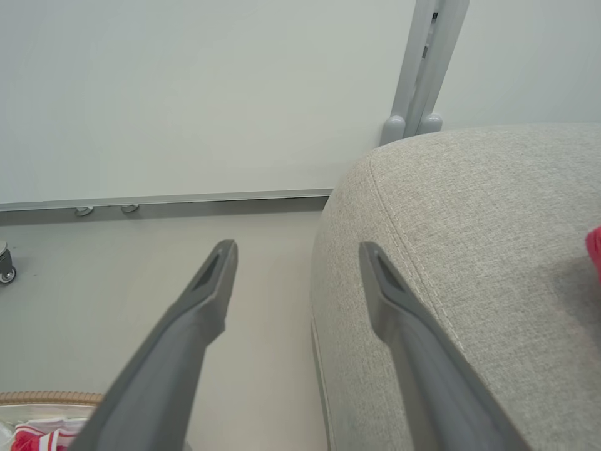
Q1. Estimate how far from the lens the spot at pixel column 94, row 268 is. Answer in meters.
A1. approx. 0.587 m

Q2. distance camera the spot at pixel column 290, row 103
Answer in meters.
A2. approx. 0.522 m

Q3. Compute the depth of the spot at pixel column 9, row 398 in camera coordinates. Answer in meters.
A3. approx. 0.288 m

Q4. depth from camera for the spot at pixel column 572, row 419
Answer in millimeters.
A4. approx. 127 mm

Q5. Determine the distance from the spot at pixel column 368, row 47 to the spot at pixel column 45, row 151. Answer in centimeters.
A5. approx. 58.9 cm

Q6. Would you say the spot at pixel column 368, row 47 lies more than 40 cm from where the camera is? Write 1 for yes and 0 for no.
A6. 1

